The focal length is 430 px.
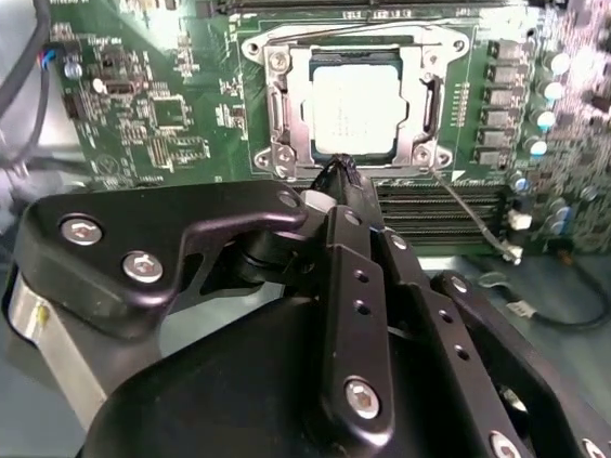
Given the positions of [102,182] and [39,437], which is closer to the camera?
[39,437]

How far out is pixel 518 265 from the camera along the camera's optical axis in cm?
24.8

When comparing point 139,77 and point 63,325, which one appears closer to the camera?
point 63,325

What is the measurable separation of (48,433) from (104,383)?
0.145 meters

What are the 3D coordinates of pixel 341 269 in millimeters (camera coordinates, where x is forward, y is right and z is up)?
(94, 8, -9)

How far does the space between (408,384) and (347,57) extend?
156 millimetres

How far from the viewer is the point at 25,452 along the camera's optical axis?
0.171 m

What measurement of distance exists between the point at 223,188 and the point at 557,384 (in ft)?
0.294

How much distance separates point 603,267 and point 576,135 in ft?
0.265

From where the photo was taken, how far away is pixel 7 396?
192mm

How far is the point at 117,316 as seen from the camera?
0.071 m

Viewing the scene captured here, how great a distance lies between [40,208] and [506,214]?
0.708 ft

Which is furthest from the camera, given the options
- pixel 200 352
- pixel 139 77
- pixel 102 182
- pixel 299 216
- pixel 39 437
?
pixel 102 182

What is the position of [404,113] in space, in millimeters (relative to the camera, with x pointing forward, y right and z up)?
(204, 48, 56)

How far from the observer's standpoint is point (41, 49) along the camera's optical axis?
0.598ft

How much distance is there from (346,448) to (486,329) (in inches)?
2.39

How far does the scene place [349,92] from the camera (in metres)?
0.198

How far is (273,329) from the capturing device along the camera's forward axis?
80 millimetres

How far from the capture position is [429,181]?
231mm

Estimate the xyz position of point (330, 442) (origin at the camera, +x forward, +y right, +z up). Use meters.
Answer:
(0.062, 0.004, -0.031)

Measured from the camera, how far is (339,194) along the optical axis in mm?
146

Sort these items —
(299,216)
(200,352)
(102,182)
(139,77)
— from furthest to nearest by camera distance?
(102,182) → (139,77) → (299,216) → (200,352)

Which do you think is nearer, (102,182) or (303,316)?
(303,316)
